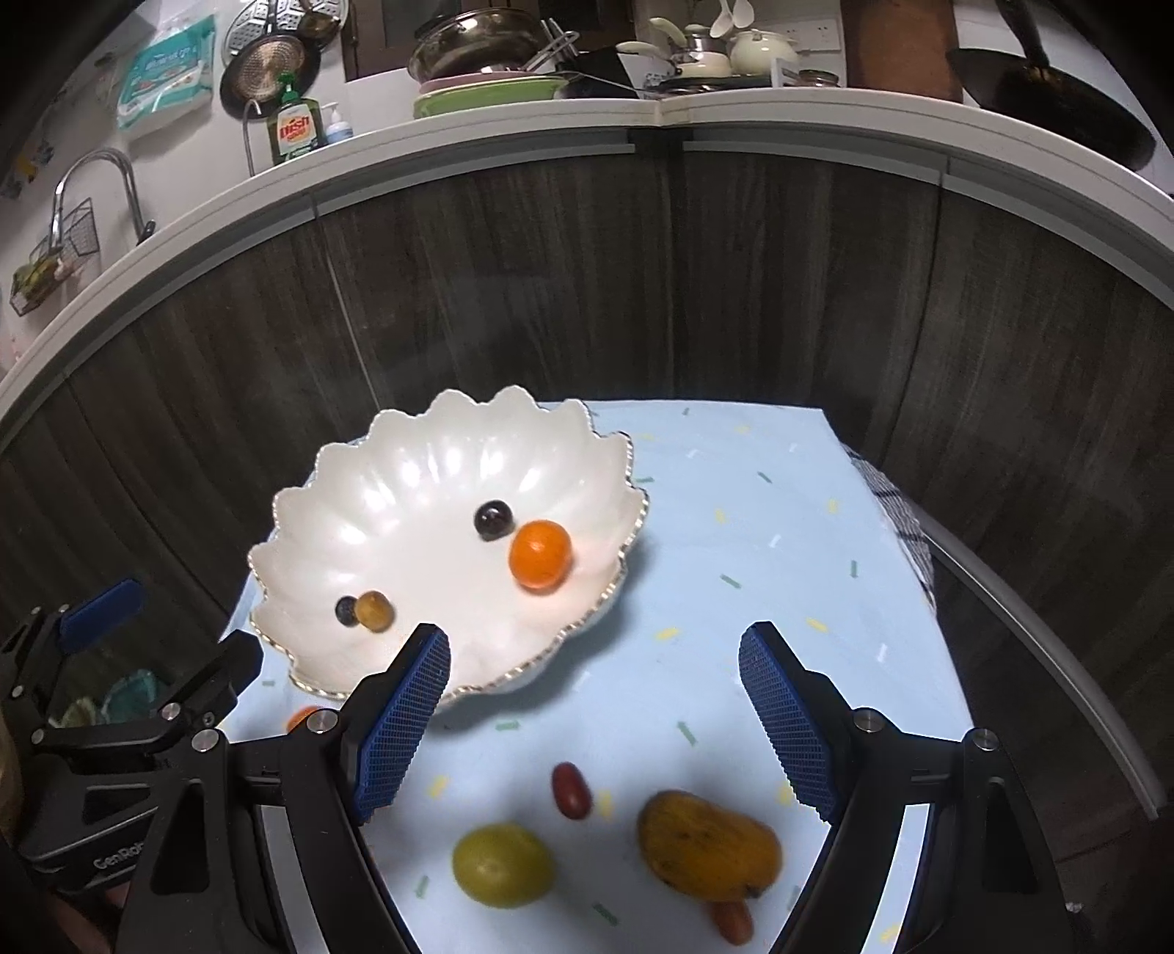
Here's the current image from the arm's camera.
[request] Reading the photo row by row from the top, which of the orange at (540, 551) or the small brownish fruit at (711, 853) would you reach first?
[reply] the orange
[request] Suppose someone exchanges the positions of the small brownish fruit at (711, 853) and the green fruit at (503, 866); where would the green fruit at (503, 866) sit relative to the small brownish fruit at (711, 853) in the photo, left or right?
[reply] right
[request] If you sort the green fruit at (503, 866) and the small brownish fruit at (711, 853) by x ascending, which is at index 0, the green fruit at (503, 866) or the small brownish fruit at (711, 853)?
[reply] the green fruit
